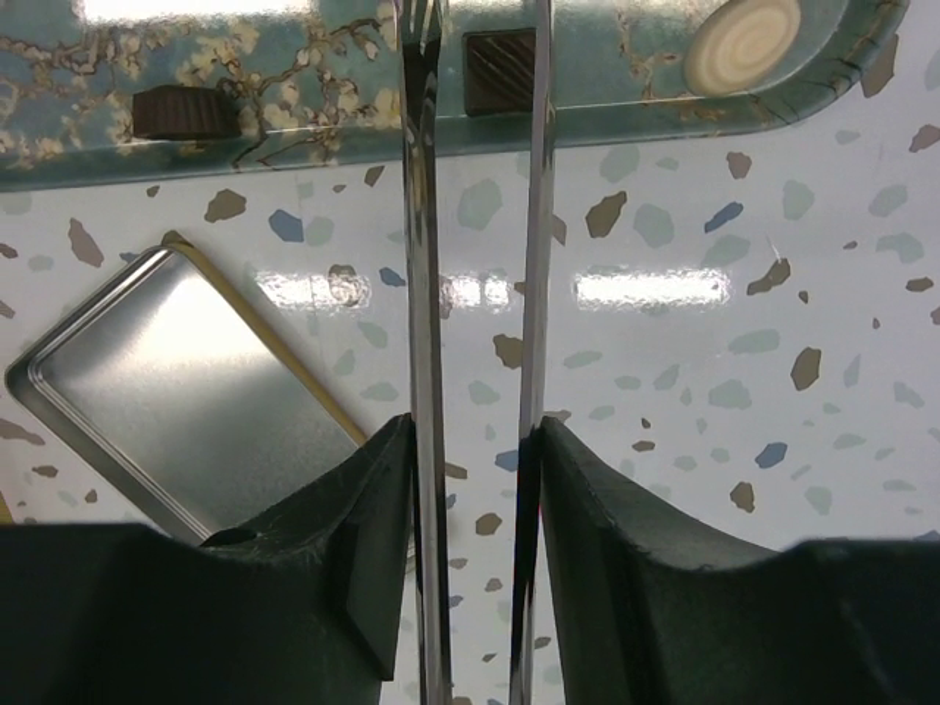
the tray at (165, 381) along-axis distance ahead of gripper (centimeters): 8.2
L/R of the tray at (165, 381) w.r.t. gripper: left
